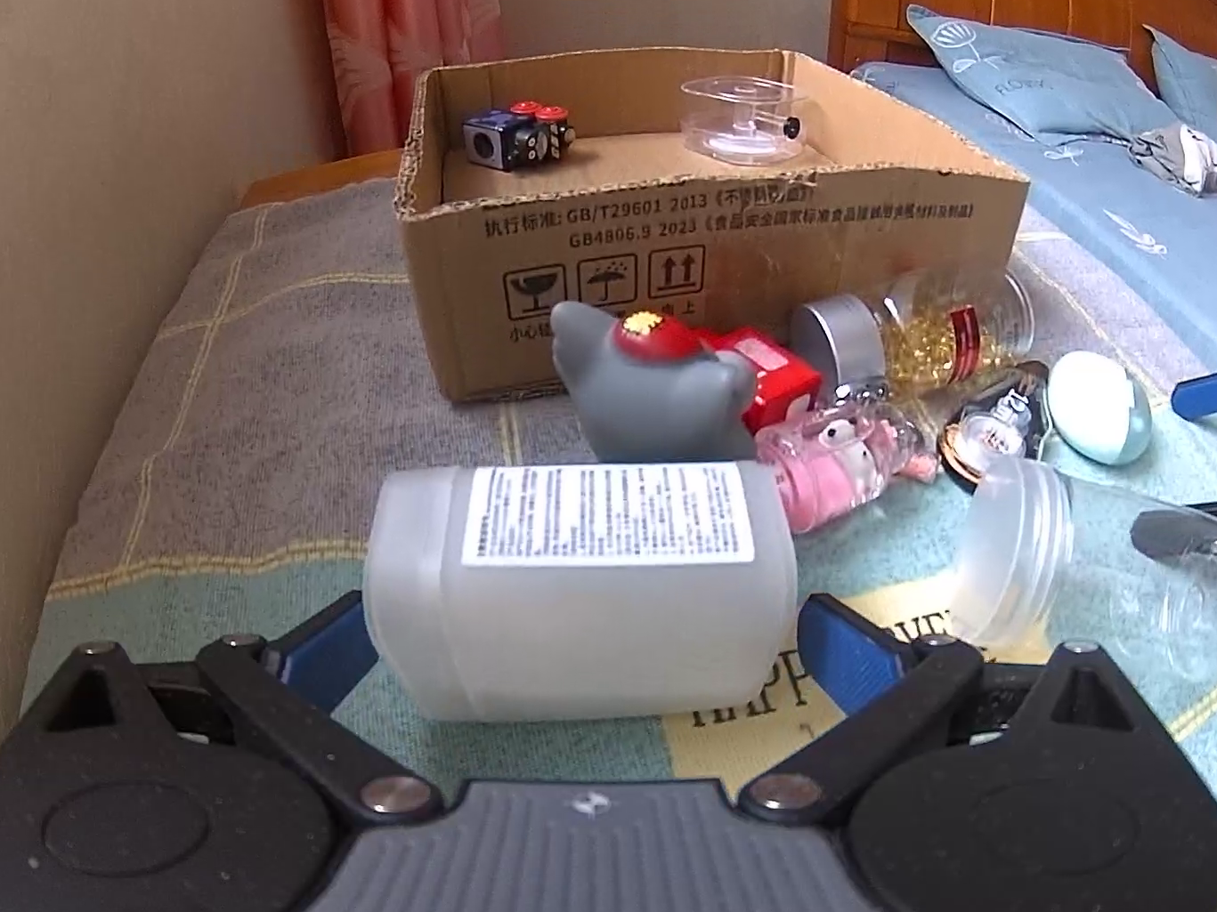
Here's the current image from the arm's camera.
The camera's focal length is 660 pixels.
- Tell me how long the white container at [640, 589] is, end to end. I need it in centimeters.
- Approximately 8.2cm.
